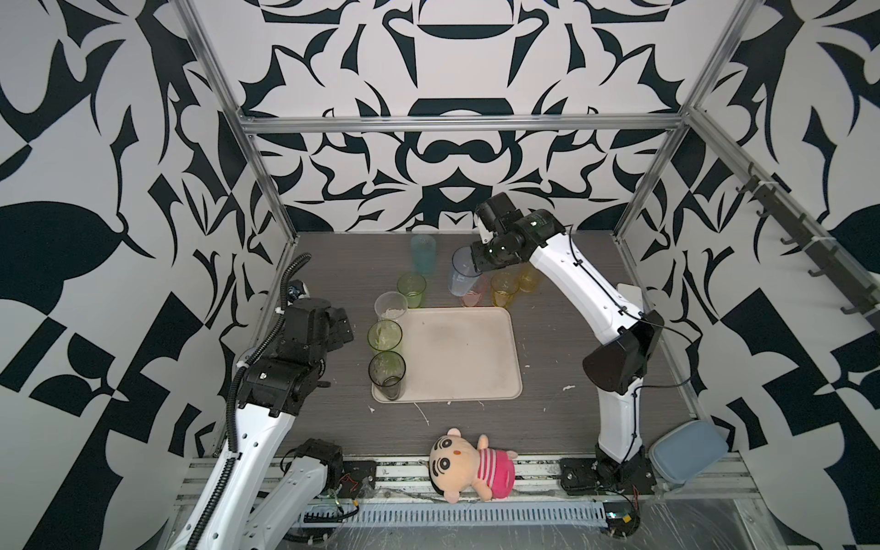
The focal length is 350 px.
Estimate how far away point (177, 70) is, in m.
0.772
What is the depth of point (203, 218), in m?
0.830
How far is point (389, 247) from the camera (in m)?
1.012
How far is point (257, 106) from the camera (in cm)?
92.8
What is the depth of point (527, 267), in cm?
100.0
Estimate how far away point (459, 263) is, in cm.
81.4
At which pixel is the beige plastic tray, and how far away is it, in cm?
(453, 355), 93.6 cm
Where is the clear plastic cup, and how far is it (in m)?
(388, 305), 0.906 m
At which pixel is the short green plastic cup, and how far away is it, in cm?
(413, 286), 107.1 cm
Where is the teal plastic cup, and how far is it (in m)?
(422, 247), 1.089 m
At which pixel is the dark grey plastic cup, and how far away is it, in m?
(387, 375), 0.873 m
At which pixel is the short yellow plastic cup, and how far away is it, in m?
(502, 288), 1.059 m
